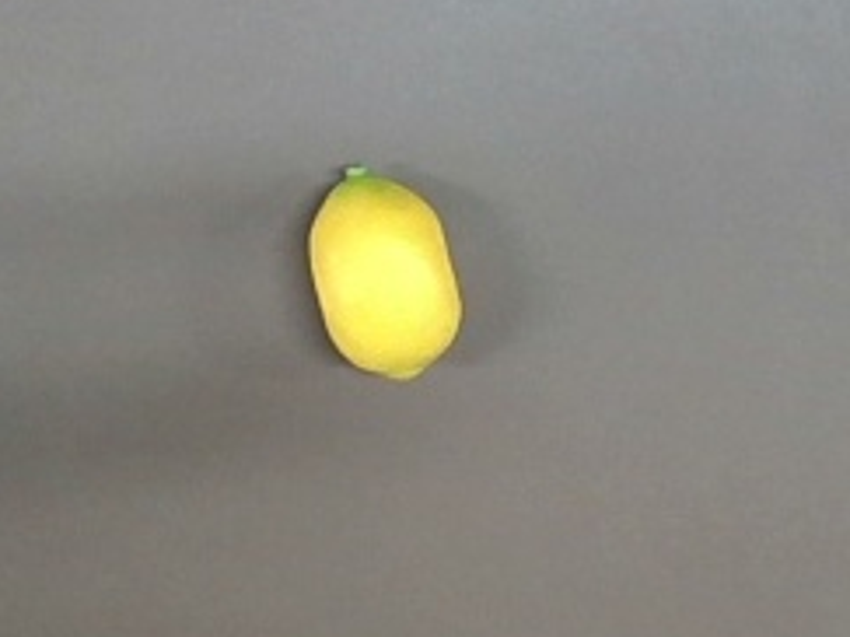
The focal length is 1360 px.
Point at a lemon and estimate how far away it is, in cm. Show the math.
Position in the image: (386, 285)
Edge pixels: (356, 165), (408, 376)
Size in the image = √((408 − 356)² + (376 − 165)²) = 217 px
Real size ≈ 9.3 cm
Distance from the camera = focal length × real size ÷ size in the image = 1360 × 9.3 ÷ 217 = 58.3 cm
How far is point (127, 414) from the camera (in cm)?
62.4
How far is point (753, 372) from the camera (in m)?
0.627
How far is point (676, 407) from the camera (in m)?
0.629
